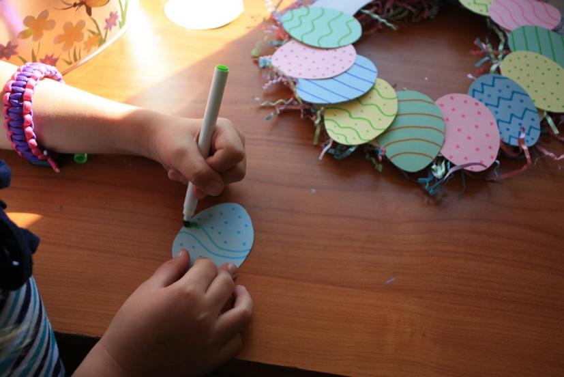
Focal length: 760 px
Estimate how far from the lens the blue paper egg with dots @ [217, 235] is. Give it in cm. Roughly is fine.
62 cm
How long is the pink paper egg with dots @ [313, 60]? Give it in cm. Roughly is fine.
8 cm
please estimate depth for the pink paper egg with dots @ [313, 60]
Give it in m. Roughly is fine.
0.71 m
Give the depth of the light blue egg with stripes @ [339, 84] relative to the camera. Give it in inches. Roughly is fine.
27 in
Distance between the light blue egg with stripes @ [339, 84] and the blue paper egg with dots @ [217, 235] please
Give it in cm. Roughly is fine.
18 cm
